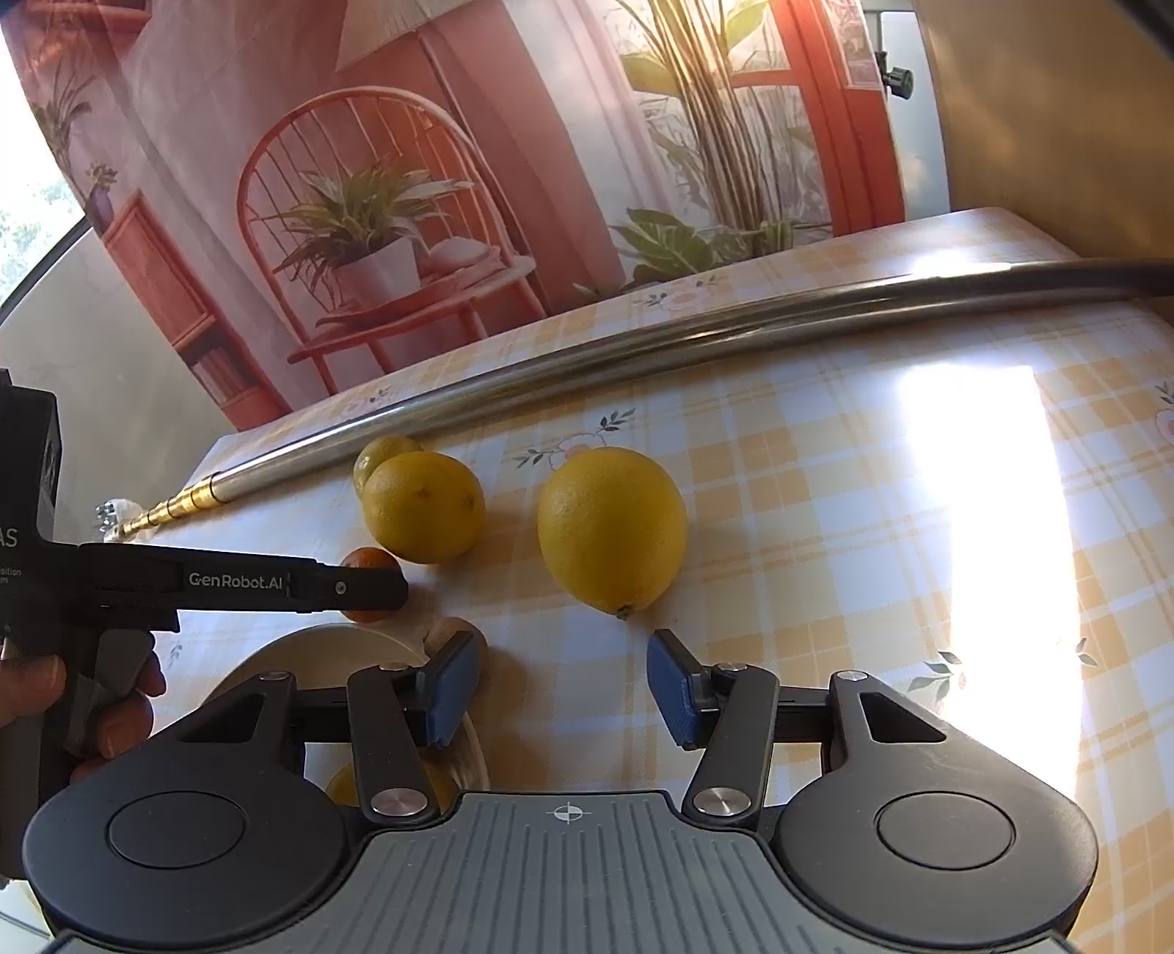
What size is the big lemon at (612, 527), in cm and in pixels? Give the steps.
Physical span ~ 5.7 cm
Edge pixels: (556, 471), (669, 584)
Span in pixels = sqrt((669 - 556)**2 + (584 - 471)**2) = 160 px
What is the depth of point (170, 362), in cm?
103.0
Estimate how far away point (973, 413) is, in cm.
19.6
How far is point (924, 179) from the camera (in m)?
0.460
